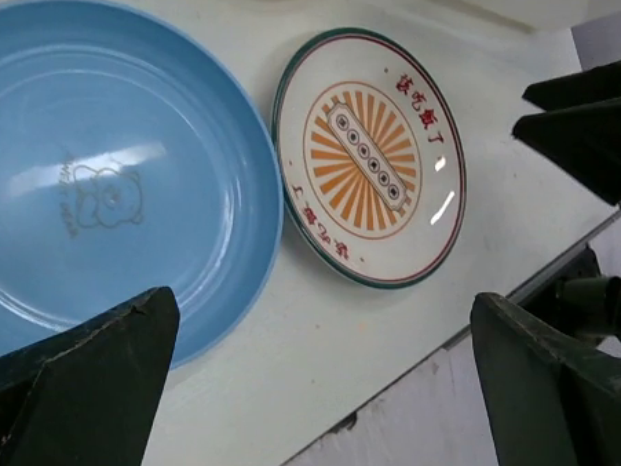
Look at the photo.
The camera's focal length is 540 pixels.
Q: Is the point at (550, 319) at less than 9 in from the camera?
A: nope
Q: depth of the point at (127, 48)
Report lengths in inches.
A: approximately 12.3 in
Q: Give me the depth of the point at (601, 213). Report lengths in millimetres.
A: approximately 669 mm
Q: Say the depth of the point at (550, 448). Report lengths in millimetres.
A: approximately 90 mm
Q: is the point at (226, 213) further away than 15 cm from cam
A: yep
